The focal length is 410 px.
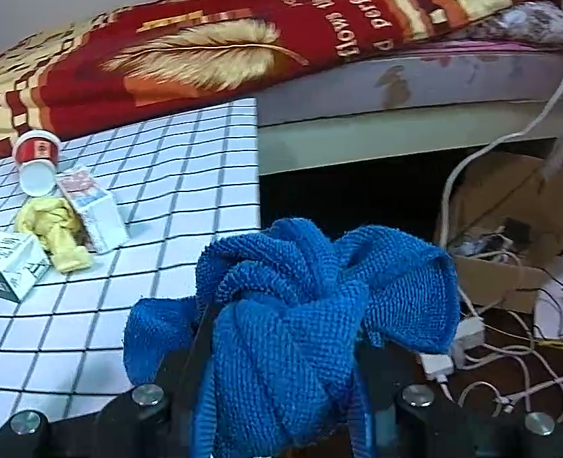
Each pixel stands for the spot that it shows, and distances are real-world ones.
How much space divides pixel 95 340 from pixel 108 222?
0.114 metres

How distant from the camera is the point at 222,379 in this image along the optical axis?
0.297 ft

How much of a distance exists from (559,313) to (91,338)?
2.670ft

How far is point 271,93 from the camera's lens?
657 millimetres

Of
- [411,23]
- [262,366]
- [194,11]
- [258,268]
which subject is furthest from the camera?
[194,11]

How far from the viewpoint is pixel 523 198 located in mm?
856

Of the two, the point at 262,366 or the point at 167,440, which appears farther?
the point at 262,366

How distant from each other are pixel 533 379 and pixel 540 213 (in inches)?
15.11

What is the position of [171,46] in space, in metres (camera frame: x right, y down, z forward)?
(-0.188, -0.309, 0.636)

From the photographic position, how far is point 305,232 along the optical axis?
0.121m

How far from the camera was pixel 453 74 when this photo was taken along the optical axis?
2.181 ft

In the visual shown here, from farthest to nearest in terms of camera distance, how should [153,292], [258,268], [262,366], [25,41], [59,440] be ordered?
[25,41] > [153,292] > [258,268] > [262,366] > [59,440]

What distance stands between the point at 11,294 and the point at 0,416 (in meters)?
0.124

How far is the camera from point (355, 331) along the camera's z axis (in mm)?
96

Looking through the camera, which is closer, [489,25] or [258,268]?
[258,268]

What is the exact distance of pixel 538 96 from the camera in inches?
27.72

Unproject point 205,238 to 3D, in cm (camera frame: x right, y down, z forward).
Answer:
(-6.5, 0.8, 35.0)

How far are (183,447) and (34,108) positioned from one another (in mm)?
730

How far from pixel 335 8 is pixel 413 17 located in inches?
5.36

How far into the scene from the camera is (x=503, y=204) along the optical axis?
882 mm

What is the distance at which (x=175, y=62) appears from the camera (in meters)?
0.616

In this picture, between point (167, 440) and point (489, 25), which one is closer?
point (167, 440)

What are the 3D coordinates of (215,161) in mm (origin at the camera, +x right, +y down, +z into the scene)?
(-75, -76, 461)
